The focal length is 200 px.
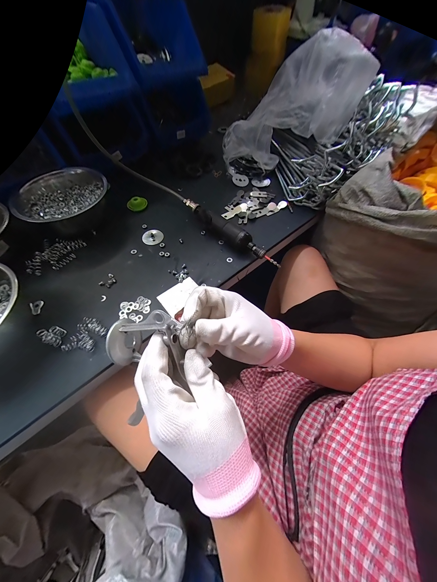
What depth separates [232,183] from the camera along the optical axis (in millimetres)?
579

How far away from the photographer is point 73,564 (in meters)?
0.421

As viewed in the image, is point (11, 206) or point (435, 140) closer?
point (11, 206)

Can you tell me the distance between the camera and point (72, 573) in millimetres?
413

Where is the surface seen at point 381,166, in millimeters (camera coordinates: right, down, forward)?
(299, -229, 364)

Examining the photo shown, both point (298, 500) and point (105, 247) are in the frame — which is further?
point (105, 247)

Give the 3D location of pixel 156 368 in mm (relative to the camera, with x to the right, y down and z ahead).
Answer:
(-50, 62, 159)

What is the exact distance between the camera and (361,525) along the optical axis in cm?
15.7

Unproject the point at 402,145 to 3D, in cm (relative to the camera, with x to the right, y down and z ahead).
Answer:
(46.0, -36.4, 49.5)

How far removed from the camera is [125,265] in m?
0.412

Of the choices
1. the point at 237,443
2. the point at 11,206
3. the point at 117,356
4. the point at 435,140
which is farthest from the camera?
the point at 435,140

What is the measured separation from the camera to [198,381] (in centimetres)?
17.3

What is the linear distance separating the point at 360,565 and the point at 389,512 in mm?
41

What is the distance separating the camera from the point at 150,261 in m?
0.419

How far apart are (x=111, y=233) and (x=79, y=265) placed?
10.5 cm

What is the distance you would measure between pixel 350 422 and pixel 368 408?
0.027 metres

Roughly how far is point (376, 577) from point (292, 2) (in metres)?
1.795

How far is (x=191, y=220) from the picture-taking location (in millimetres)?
477

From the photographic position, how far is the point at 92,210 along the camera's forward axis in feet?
1.490

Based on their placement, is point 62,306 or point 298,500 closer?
point 298,500

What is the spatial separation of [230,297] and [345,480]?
202 millimetres

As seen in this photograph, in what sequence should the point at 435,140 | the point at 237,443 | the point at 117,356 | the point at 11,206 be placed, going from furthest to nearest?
the point at 435,140 > the point at 11,206 > the point at 117,356 > the point at 237,443

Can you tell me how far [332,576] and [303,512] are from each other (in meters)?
0.103
